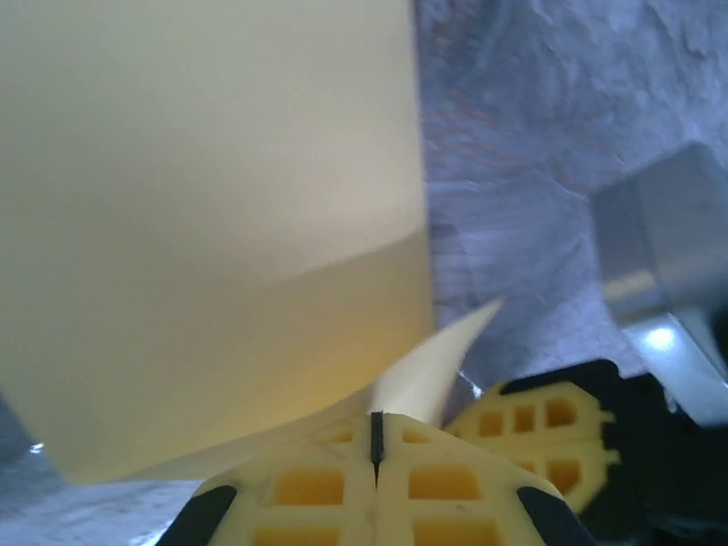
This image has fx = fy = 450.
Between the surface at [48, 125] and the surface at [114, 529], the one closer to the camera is the surface at [48, 125].
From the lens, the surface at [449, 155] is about 4.9 inches away.
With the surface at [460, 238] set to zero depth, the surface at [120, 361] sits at -2.1 inches.
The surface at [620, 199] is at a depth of 3.4 inches.
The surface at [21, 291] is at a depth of 2.8 inches.
